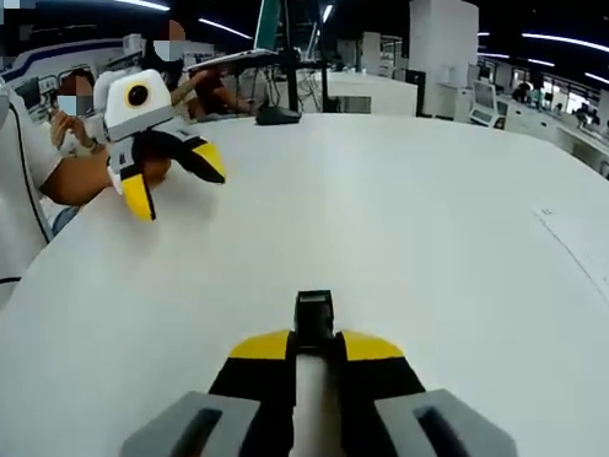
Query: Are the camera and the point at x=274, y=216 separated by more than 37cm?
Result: Nope
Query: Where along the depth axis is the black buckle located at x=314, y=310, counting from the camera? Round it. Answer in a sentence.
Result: From where the picture was taken, the black buckle located at x=314, y=310 is about 14cm away.
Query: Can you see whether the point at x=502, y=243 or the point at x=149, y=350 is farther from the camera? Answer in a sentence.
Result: Out of the point at x=502, y=243 and the point at x=149, y=350, the one further from the camera is the point at x=502, y=243.
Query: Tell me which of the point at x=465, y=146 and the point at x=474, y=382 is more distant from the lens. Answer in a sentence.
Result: Between the point at x=465, y=146 and the point at x=474, y=382, the greater distance from the camera belongs to the point at x=465, y=146.
